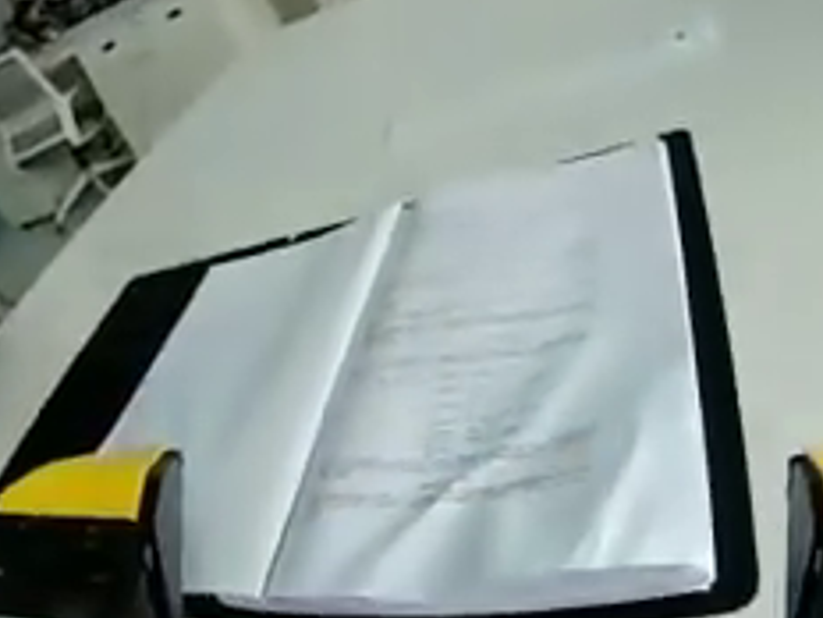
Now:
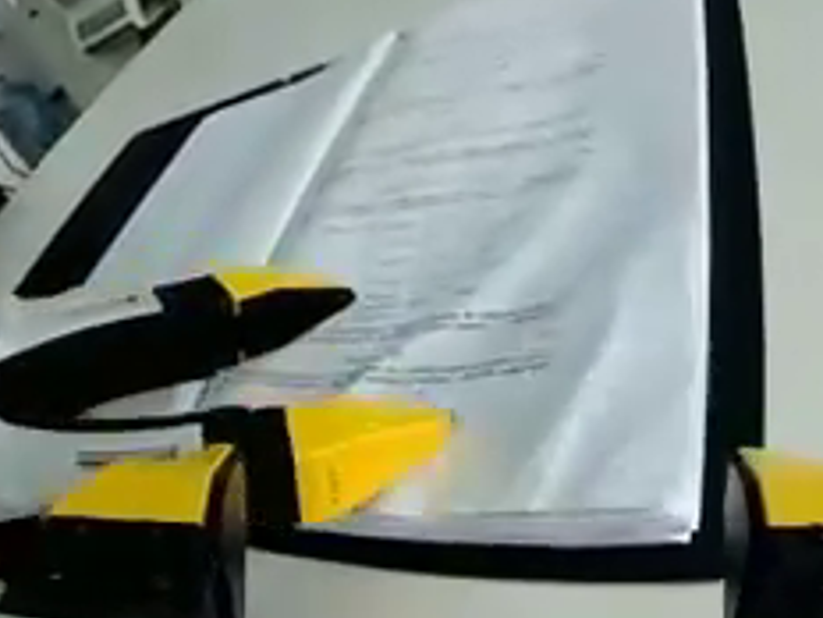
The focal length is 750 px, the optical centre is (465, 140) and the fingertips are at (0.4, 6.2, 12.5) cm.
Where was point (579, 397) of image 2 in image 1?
[615, 494]
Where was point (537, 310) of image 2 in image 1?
[573, 439]
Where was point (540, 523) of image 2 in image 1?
[598, 585]
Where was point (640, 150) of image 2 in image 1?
[637, 315]
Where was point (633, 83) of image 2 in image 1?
[623, 260]
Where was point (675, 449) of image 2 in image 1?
[693, 522]
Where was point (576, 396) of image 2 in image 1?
[612, 494]
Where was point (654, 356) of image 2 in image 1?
[667, 464]
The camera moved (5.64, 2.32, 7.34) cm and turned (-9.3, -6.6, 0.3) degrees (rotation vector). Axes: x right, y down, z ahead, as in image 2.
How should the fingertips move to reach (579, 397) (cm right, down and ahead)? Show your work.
Same point in image 1: (615, 494)
Lens distortion: too large to triangulate
Depth by eye ≈ 18.4 cm
Right of the camera ≈ 3.0 cm
Down from the camera ≈ 6.6 cm
From the fingertips = (right, down, depth) − fingertips = (3.0, 6.6, 18.4) − (0.4, 6.2, 12.5) = (2.6, 0.4, 5.9) cm
If I closed now, would that point be between the fingertips? no
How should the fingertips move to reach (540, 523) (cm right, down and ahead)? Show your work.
Same point in image 1: (598, 585)
Lens distortion: too large to triangulate
Depth by eye ≈ 16.2 cm
Right of the camera ≈ 1.8 cm
Down from the camera ≈ 9.2 cm
From the fingertips = (right, down, depth) − fingertips = (1.8, 9.2, 16.2) − (0.4, 6.2, 12.5) = (1.4, 3.0, 3.7) cm
If I closed now, would that point be between the fingertips? no
